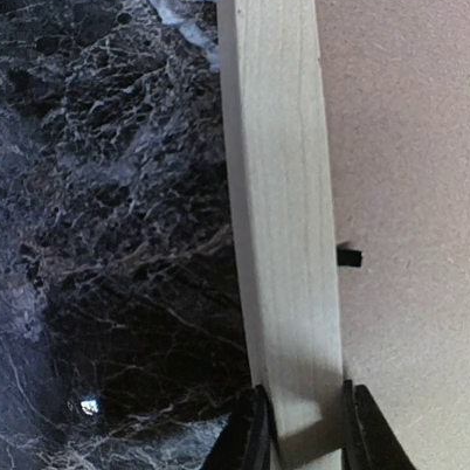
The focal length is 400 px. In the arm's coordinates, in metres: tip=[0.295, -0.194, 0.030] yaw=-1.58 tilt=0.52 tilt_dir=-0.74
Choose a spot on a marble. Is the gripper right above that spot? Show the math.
Marble: at (89, 352)
Going straight down, the gripper lands at: (305, 404)
Error right in the picture ≈ -0.054 m
Error up in the picture ≈ 0.012 m
Picture right, in the arm's axes = (cos(yaw), sin(yaw)) = (cos(-1.58), sin(-1.58)) = (-0.009, -1.000)
Picture up, in the arm's axes = (-sin(yaw), cos(yaw)) = (1.000, -0.009)
Move = error right × picture right + error up × picture up = -0.054 × (-0.009, -1.000) + 0.012 × (1.000, -0.009) = (0.012, 0.054) m
Goal = tip + move = (0.295, -0.194) + (0.012, 0.054) = (0.307, -0.140) m
Length of the move = √(0.012² + 0.054²) = 0.055 m
Lined up (within 0.02 m)? 0.055 ≥ 0.02, so no
